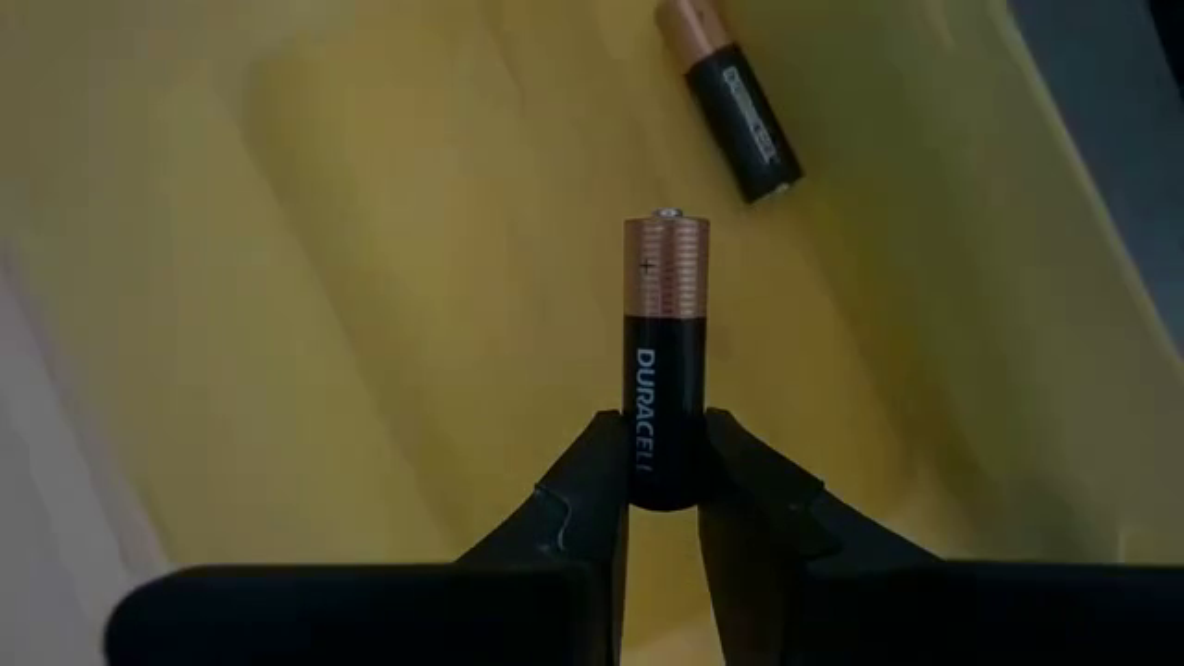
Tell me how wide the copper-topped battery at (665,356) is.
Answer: 12 mm
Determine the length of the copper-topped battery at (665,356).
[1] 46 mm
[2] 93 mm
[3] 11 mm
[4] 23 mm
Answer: [1] 46 mm
